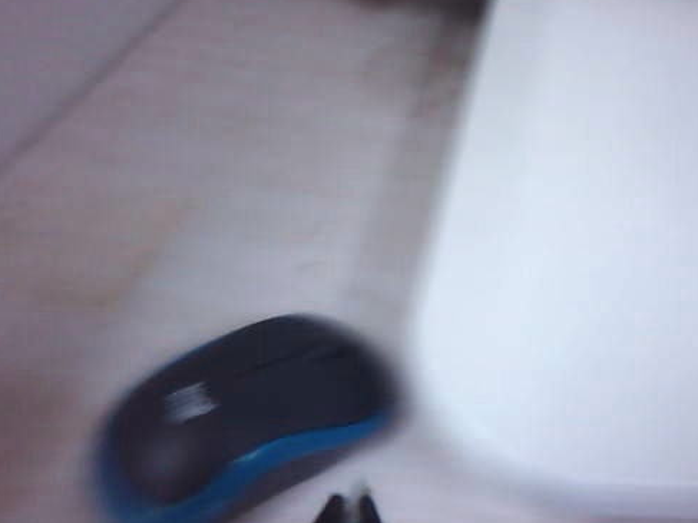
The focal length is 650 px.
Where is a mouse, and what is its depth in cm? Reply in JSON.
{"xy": [251, 413], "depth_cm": 19.4}
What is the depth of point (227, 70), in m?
0.39
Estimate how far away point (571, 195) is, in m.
0.24
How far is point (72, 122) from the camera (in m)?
0.34
